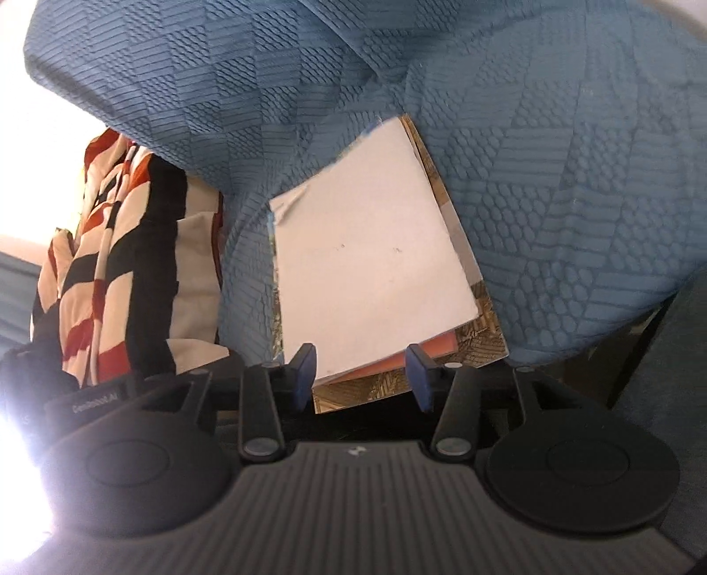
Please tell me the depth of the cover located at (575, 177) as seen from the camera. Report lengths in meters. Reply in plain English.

The camera is separated from the cover located at (575, 177) by 0.211 m.

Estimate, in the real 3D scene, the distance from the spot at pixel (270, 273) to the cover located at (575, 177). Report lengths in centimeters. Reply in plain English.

The vector from the spot at pixel (270, 273) to the cover located at (575, 177) has a length of 37.2 cm.

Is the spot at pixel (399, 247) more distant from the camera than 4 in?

Yes

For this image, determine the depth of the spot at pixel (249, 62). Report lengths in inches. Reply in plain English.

Seen from the camera, the spot at pixel (249, 62) lies at a depth of 14.6 in.

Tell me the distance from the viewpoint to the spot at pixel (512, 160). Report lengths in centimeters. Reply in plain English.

The camera sees the spot at pixel (512, 160) at a depth of 25.4 cm.

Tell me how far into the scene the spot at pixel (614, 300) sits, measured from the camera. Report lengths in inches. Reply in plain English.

The spot at pixel (614, 300) sits 6.8 in from the camera.

